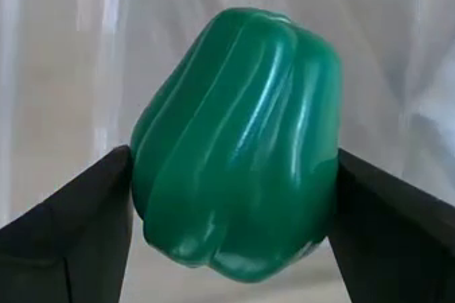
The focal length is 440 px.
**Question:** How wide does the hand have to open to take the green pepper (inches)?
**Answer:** ~1.7 inches

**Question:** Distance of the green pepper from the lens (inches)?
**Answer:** ~3.4 inches

